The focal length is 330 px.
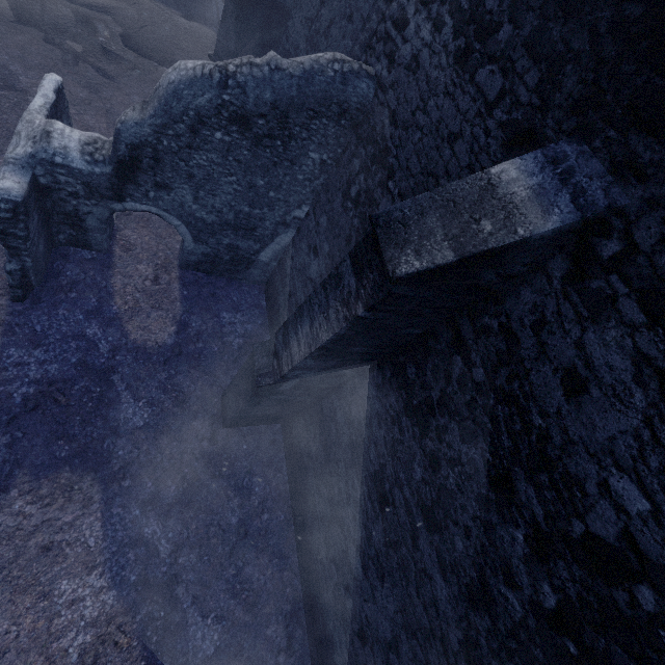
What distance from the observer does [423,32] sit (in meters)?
3.83

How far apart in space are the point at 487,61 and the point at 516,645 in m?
4.93

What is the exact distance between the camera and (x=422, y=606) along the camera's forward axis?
3.33m

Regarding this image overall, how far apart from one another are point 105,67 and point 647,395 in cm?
1262

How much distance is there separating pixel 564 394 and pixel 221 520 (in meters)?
5.21

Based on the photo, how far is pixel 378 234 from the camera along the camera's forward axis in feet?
8.61

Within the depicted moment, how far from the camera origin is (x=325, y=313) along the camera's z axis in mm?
3338

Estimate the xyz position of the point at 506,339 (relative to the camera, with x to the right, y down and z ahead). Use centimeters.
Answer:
(144, 6, 276)

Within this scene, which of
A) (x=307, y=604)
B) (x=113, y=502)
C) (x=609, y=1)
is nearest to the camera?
(x=609, y=1)

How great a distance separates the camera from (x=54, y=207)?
5301mm

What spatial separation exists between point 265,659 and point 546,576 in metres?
4.57

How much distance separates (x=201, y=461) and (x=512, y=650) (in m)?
4.69

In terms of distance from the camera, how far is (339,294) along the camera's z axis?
3168mm

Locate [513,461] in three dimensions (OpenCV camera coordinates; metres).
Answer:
(1.44, 1.03, 2.65)

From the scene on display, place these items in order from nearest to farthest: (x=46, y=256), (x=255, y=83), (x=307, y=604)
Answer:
(x=255, y=83), (x=307, y=604), (x=46, y=256)

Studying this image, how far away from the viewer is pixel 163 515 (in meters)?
4.99

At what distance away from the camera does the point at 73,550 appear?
436 cm

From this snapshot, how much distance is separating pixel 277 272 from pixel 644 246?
19.9ft

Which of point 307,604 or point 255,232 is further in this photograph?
point 255,232

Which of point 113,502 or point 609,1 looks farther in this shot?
point 113,502

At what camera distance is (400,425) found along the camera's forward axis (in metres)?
3.74

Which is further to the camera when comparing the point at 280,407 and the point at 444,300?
the point at 280,407

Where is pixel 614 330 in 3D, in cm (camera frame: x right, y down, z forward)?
(182, -1, 215)
